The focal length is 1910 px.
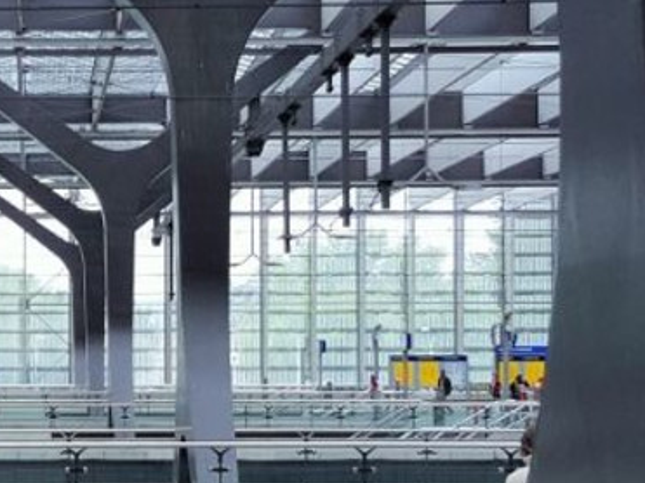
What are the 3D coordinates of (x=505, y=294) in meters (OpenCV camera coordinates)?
(6.18, 1.82, 66.36)

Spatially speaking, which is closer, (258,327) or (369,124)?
(369,124)

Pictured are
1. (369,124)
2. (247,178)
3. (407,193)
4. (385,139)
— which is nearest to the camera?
(385,139)

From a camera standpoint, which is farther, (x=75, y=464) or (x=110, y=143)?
(x=110, y=143)

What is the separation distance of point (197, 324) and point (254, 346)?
1983 inches

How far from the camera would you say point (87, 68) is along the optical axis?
35955mm

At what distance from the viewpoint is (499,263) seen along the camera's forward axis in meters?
68.9

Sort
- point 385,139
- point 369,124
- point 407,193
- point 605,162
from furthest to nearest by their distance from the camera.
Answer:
1. point 407,193
2. point 369,124
3. point 385,139
4. point 605,162

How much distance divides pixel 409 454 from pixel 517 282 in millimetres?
49576

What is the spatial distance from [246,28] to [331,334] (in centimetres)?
5157

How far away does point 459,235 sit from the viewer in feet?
226

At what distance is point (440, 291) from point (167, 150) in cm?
3666

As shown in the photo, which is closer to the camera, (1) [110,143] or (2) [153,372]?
(1) [110,143]

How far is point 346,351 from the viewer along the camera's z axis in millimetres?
71327

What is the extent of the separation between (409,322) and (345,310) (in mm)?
2733

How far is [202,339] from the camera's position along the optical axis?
21.7m

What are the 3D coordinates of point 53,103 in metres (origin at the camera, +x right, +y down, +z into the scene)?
(-5.90, -3.04, 41.60)

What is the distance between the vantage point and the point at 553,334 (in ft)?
17.4

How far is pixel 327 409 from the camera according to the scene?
3391 centimetres

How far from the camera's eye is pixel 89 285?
149ft

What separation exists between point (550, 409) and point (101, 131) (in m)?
37.0

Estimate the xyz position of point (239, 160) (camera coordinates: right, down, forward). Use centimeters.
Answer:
(-234, -226, 5358)

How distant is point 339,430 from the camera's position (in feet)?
97.3
